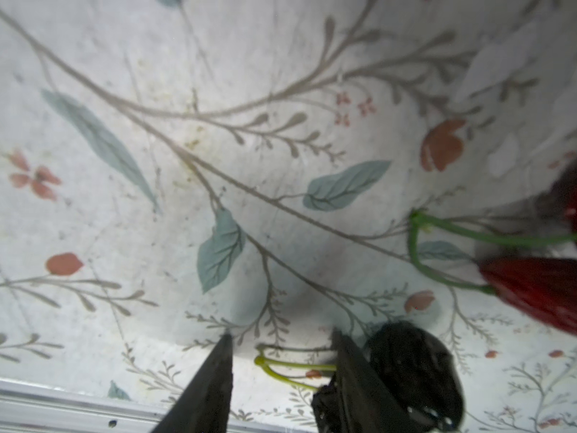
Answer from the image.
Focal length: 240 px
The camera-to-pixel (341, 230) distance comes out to 2.9 inches.
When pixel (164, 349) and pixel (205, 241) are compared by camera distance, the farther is pixel (164, 349).
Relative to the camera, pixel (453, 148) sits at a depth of 2.4 inches.
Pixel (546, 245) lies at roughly 3.1 inches from the camera.
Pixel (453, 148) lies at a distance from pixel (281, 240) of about 2.0 inches.
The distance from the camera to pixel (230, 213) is 2.6 inches.
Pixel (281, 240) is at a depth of 2.9 inches.
